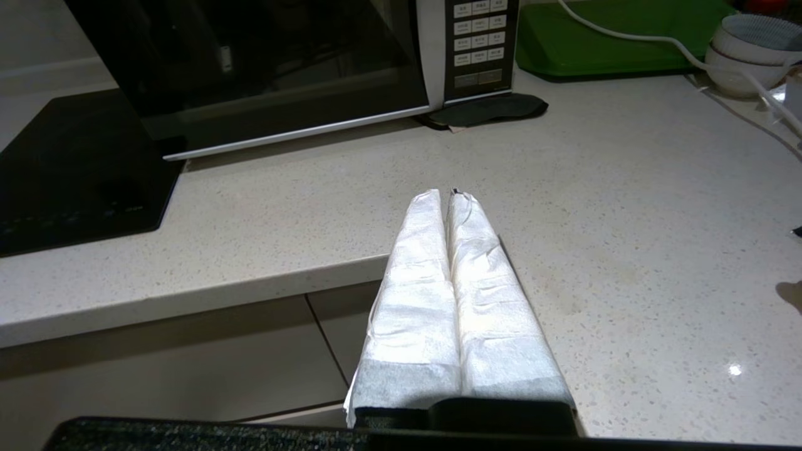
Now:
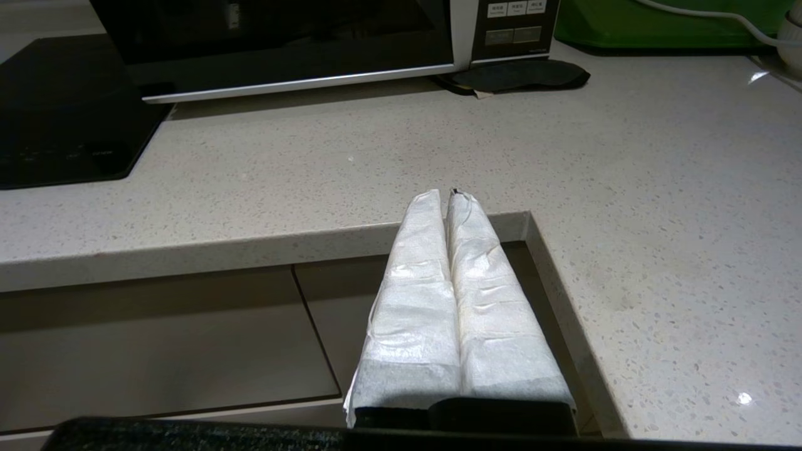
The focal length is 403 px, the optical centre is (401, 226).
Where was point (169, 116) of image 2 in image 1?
[185, 168]
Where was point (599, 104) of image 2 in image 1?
[557, 131]
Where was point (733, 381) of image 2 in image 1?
[654, 363]
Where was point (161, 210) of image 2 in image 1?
[192, 257]
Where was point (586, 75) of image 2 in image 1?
[545, 105]
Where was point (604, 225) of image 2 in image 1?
[559, 243]
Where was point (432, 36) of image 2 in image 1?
[407, 83]
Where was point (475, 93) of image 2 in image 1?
[449, 128]
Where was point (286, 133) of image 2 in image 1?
[290, 178]
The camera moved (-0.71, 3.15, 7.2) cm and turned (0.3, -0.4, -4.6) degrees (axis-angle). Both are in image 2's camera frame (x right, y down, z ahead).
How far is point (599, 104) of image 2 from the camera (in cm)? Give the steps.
In image 1: (557, 131)
Lens distortion: small
With the camera's turn undone = (557, 131) rotated by (-0.3, 0.4, 4.6) degrees = (567, 146)
Shift in y = 146 - 104 = 42 px
Pixels from centre = 146 - 226 = -80 px
Depth = (focal length * move down - pixels from centre * move ahead) / shift = (403 * 3.15 - (-80) * 7.2) / 42 = (1269.45 - (-576)) / 42 = 1845.45 / 42 = 43.9 cm
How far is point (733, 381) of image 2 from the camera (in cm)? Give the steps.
In image 1: (654, 363)
Lens distortion: small
With the camera's turn undone = (654, 363) rotated by (-0.3, 0.4, 4.6) degrees = (646, 386)
Shift in x = 646 - 733 = -87 px
Pixels from centre = 646 - 401 = 245 px
Depth = (focal length * move right - pixels from centre * move ahead) / shift = (403 * (-0.71) - 245 * 7.2) / (-87) = (-286.13 - 1764) / (-87) = -2050.13 / (-87) = 23.6 cm
